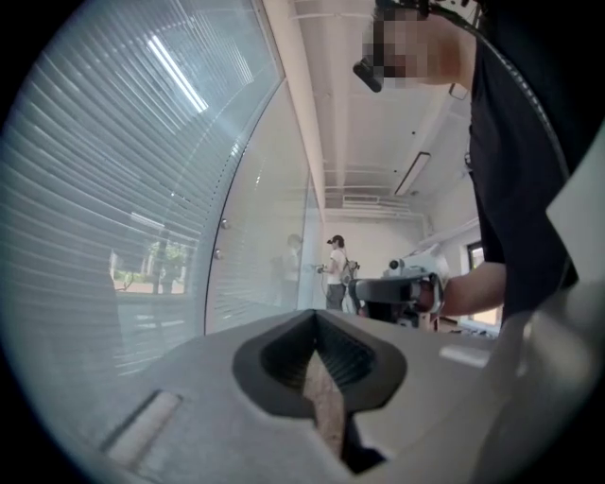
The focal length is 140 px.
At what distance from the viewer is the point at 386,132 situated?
1898 millimetres

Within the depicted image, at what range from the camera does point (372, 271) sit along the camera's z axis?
10.880ft

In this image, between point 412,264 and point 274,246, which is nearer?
point 412,264

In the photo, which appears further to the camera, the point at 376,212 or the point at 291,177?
the point at 376,212

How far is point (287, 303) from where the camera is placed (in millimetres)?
1085

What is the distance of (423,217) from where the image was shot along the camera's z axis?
3.099 m

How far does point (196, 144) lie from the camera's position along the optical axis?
0.288 metres

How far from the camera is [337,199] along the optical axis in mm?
3887

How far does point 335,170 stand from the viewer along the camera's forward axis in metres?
3.067

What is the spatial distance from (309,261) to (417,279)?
1810 millimetres

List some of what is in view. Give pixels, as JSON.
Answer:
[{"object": "blinds", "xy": [113, 188]}]

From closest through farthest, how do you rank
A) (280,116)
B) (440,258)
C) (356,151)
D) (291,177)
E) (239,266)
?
(440,258) → (239,266) → (280,116) → (291,177) → (356,151)

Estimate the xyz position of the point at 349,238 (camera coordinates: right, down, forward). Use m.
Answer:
(1.104, -0.055, 3.673)

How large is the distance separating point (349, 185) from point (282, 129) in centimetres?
297.6

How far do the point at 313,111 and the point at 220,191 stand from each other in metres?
2.330

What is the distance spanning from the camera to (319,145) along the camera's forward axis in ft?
8.176

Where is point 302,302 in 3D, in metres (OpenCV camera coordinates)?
(-0.062, 0.721, 1.569)

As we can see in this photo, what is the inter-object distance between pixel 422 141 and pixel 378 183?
5.006 ft
